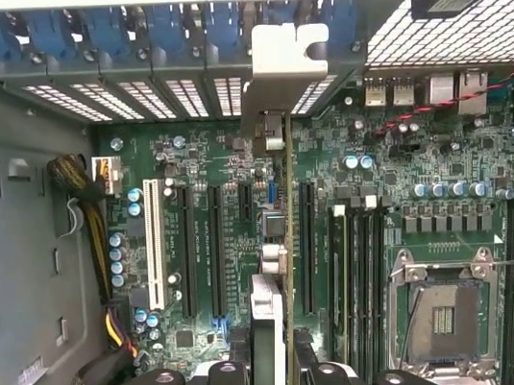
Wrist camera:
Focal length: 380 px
If you edit the photo so the gpu and the CPU socket trade places, would the CPU socket then be on the right or left of the gpu? Return JSON.
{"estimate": "left"}
If this image were mirrored top-to-bottom, would the CPU socket then be to the left or right of the gpu? Return JSON.
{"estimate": "right"}
